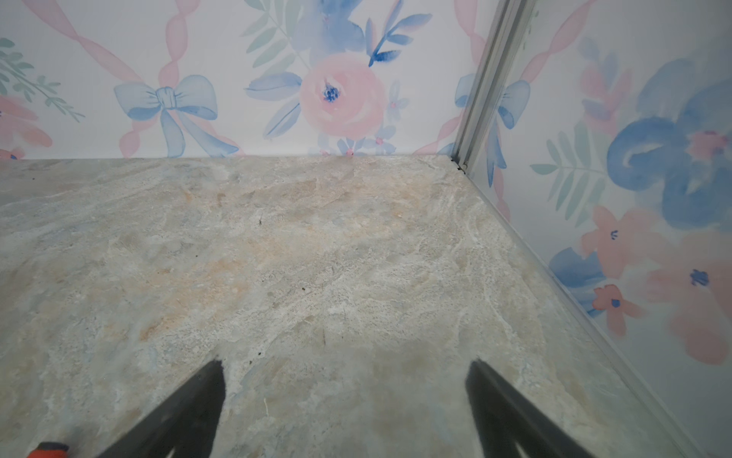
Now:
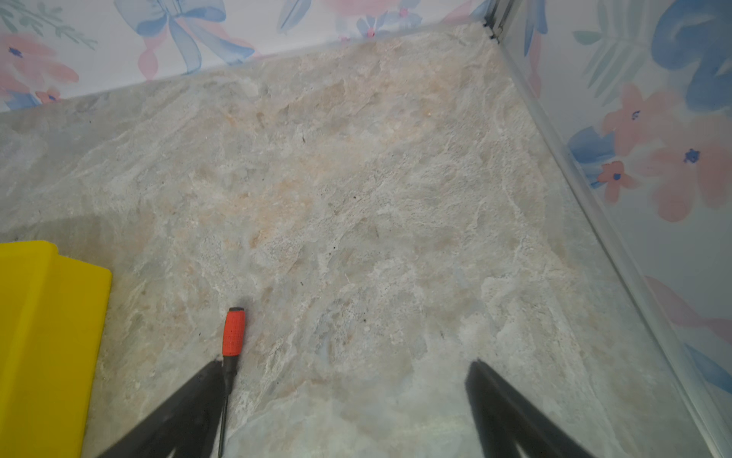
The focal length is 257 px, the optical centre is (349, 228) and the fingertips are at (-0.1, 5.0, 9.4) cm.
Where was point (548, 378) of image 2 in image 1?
out of view
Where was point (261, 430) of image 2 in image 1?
out of view
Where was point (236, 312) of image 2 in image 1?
[49, 452]
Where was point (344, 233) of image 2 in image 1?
[279, 333]
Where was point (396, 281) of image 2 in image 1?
[341, 421]
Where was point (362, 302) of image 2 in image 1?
[280, 454]
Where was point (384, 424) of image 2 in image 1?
out of view
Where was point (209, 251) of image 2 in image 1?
[75, 339]
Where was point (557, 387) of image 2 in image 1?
out of view
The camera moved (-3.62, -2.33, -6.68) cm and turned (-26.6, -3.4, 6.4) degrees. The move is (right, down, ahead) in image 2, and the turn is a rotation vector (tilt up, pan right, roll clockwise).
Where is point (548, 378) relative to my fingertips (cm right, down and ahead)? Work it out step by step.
In image 1: out of view, so can't triangulate
Depth by eye: about 24.0 cm
Right of the camera: about 18.8 cm
Down from the camera: about 13.2 cm
Offset = (right, down, depth) - fingertips = (18.8, 13.2, 24.0) - (-0.1, 5.0, 9.4) = (18.9, 8.2, 14.6) cm
Between the fingers? no
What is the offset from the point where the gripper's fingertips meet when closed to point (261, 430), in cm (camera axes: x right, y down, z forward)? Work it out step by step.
In image 1: out of view, so can't triangulate
Depth by eye: about 24.2 cm
Right of the camera: about -8.2 cm
Down from the camera: about 17.9 cm
Offset = (right, down, depth) - fingertips = (-8.2, 17.9, 24.2) - (-0.1, 5.0, 9.4) = (-8.1, 12.9, 14.8) cm
Between the fingers? no
